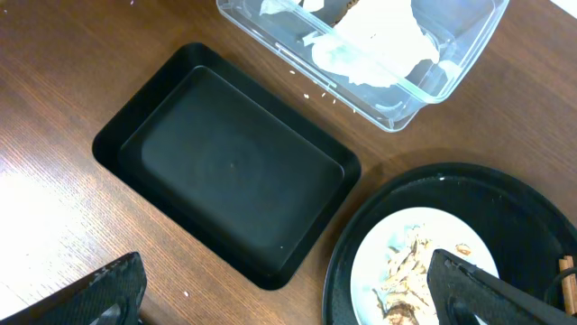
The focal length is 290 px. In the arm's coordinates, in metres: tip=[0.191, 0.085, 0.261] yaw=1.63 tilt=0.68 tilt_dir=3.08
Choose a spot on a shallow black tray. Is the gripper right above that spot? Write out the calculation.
Shallow black tray: pixel (247, 175)
Going straight down, the gripper lands at: (267, 239)
Error right in the picture ≈ -0.027 m
Error up in the picture ≈ 0.079 m
Picture right, in the arm's axes = (cos(yaw), sin(yaw)) = (cos(1.63), sin(1.63)) = (-0.059, 0.998)
Picture up, in the arm's axes = (-sin(yaw), cos(yaw)) = (-0.998, -0.059)
Move = error right * picture right + error up * picture up = -0.027 * (-0.059, 0.998) + 0.079 * (-0.998, -0.059) = (-0.077, -0.032) m
New position = tip + move = (0.191, 0.085) + (-0.077, -0.032) = (0.114, 0.053) m
Length of the move = sqrt((-0.077)^2 + (-0.032)^2) = 0.083 m
Lined up (within 0.02 m)? 0.083 >= 0.02, so no
